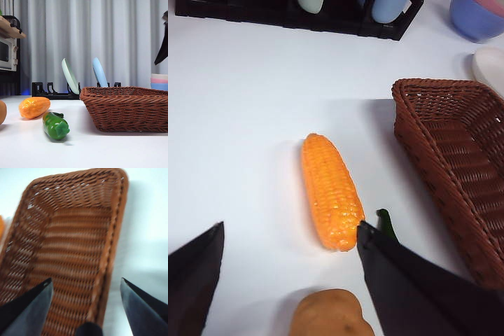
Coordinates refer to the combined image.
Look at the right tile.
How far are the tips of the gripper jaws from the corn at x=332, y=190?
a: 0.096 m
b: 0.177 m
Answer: b
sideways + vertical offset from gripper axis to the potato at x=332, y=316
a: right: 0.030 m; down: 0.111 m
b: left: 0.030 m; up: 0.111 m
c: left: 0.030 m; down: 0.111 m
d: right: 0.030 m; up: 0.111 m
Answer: a
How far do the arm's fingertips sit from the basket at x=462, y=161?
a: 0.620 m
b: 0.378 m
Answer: b
